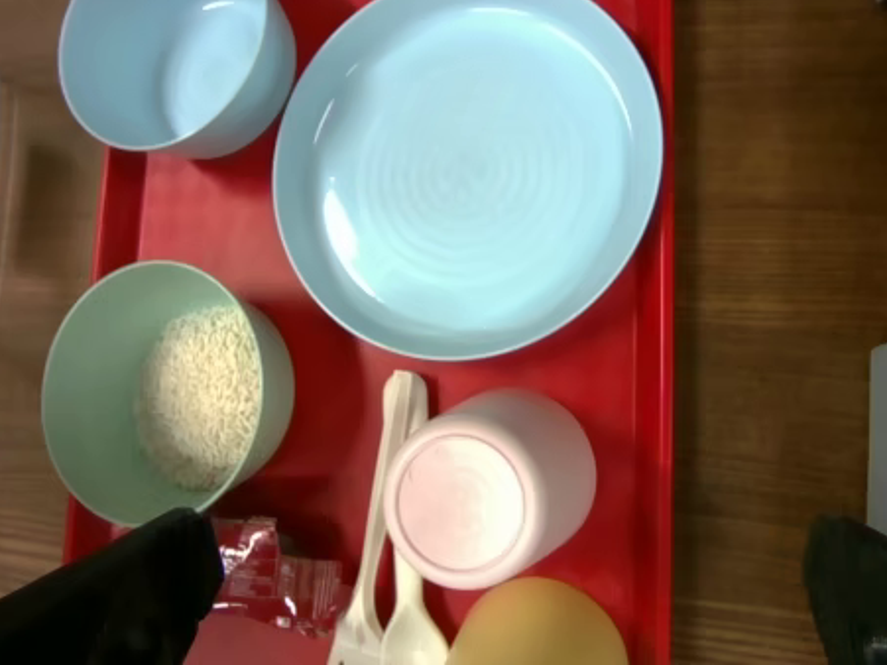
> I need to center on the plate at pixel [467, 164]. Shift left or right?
Left
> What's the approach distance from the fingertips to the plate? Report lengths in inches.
9.4 in
